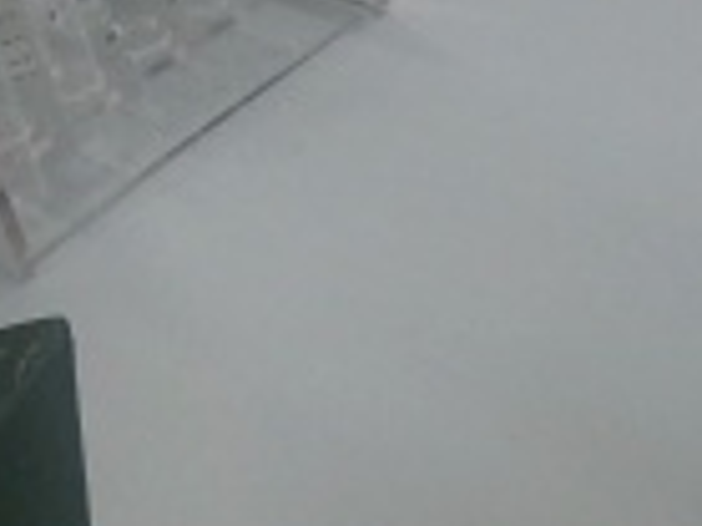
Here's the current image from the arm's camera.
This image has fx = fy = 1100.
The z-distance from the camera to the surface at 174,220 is 0.295 metres.
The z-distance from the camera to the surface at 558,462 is 0.223 metres.
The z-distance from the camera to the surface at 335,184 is 0.300 metres.
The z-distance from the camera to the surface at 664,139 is 0.301 metres.
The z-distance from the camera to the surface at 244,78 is 0.336 metres.
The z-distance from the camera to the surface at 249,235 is 0.287 metres.
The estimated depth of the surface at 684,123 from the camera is 0.306 metres.
